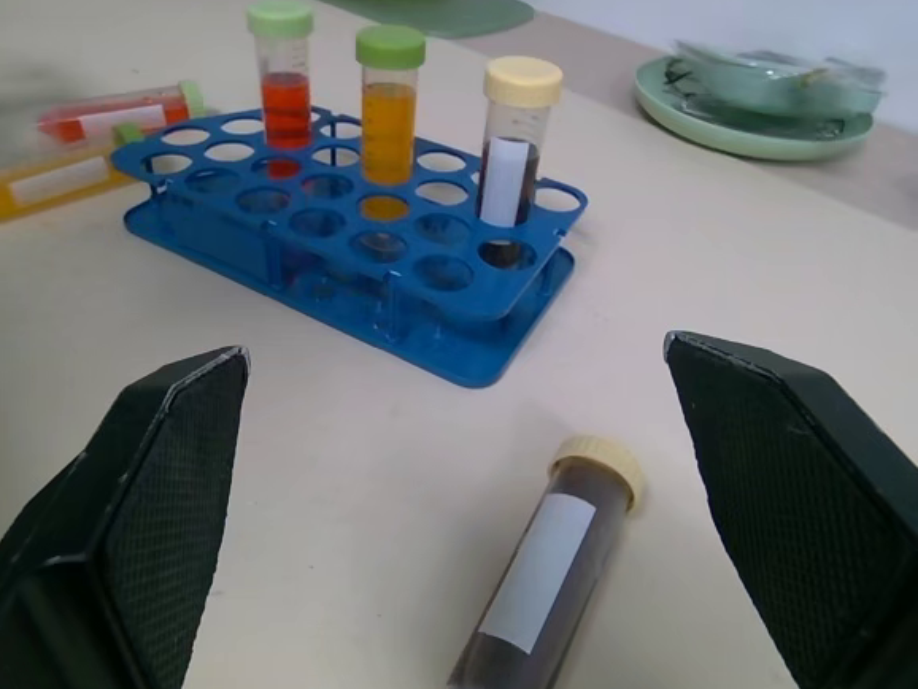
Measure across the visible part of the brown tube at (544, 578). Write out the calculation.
Actual span ≈ 2.7 cm
Edge pixels: (510, 562), (589, 600)
Apparent span = √((589 - 510)² + (600 - 562)²) = 88 px
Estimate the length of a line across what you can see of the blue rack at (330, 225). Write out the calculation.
Actual span ≈ 25.4 cm
Edge pixels: (113, 156), (553, 297)
Apparent span = √((553 - 113)² + (297 - 156)²) = 462 px
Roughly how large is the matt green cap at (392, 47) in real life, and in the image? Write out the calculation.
Actual span ≈ 3.4 cm
Edge pixels: (356, 47), (424, 47)
Apparent span = 424 - 356 = 68 px
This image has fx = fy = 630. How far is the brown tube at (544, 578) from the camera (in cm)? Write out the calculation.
Depth = focal length · actual span / apparent span = 630 · 2.7 / 88 = 19.3 cm
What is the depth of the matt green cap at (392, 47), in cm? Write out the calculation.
Depth = focal length · actual span / apparent span = 630 · 3.4 / 68 = 31.5 cm
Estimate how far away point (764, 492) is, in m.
0.076
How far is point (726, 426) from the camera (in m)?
0.084
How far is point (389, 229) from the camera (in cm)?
30.8
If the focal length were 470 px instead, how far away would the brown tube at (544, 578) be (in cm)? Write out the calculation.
Depth = focal length · actual span / apparent span = 470 · 2.7 / 88 = 14.4 cm
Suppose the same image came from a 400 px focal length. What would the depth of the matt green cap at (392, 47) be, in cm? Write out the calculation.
Depth = focal length · actual span / apparent span = 400 · 3.4 / 68 = 20.0 cm
